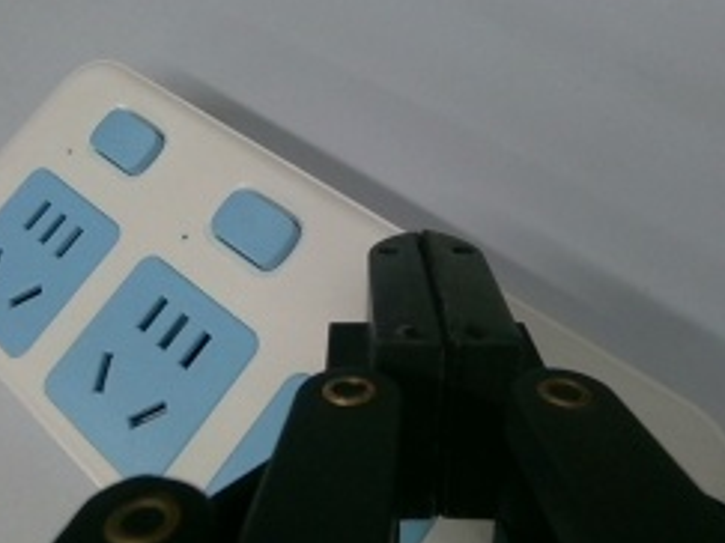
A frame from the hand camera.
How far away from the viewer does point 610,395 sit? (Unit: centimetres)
7.1
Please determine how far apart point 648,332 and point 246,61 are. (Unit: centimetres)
12.7
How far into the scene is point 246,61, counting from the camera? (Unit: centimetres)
18.2
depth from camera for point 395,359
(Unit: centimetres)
7.6
